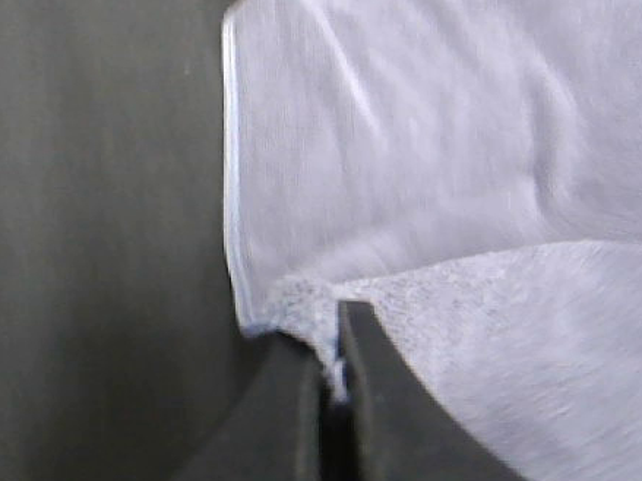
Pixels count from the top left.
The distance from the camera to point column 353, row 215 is 282 millimetres.
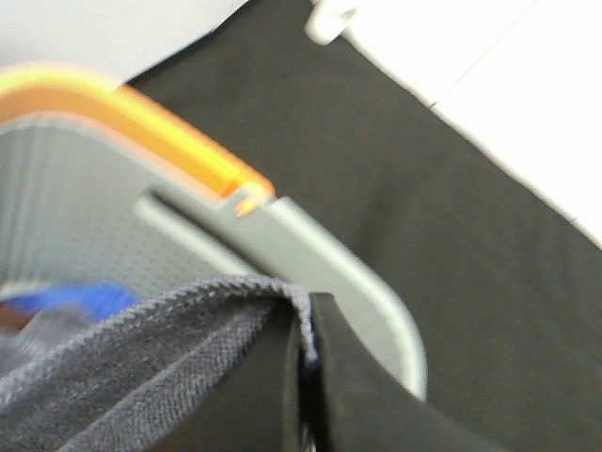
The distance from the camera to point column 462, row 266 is 674 millimetres.
